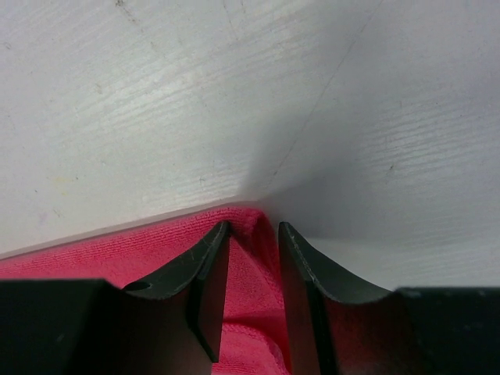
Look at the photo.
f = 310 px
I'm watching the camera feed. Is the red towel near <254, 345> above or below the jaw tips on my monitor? Below.
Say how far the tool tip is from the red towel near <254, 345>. 7.4 centimetres.
